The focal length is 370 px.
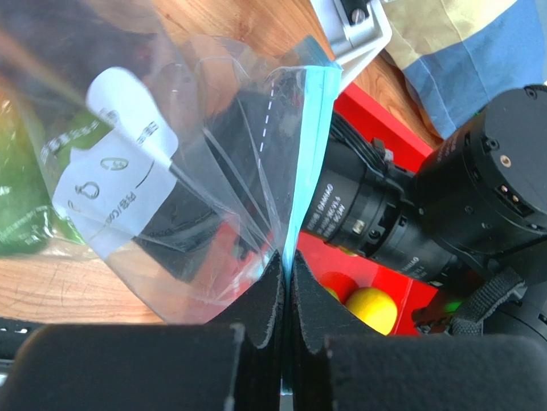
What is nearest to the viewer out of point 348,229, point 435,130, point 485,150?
point 485,150

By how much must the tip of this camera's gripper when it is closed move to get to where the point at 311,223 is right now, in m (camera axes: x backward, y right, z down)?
(-0.047, 0.014, -0.011)

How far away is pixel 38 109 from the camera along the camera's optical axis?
0.770 ft

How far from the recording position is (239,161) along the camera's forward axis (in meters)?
0.156

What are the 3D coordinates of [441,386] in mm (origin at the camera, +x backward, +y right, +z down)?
(-30, 14, 15)

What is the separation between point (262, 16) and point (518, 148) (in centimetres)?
28.2

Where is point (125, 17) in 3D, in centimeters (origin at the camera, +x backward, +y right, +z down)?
(-27.2, -10.7, -13.5)

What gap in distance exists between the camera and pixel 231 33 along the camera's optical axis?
12.91 inches

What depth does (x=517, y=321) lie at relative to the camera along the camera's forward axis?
17.6 cm

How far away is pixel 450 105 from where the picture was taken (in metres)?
0.460

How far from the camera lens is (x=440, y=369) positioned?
0.031 m

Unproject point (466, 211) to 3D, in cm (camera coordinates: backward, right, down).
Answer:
(-14.8, 7.9, 0.2)

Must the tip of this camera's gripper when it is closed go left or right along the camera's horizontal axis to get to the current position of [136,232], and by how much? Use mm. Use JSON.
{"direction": "left", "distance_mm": 76}

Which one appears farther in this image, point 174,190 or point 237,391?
point 174,190

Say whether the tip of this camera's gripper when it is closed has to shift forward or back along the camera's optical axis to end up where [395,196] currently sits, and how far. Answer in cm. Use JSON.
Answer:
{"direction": "forward", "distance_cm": 4.1}

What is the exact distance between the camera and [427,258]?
0.192 meters

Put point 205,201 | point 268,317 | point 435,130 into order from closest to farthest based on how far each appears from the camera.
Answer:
point 268,317
point 205,201
point 435,130

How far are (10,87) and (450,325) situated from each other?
0.287 m

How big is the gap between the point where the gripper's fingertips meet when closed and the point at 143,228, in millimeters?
82

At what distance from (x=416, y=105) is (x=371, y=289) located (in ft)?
0.882

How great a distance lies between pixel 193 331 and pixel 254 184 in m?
0.118

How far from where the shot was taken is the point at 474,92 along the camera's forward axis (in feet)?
1.434

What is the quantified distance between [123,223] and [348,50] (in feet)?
0.455

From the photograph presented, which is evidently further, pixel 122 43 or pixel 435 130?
pixel 435 130

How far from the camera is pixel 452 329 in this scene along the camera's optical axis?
0.576 ft

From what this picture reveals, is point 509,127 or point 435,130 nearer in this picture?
point 509,127

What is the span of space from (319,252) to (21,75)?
0.337 m
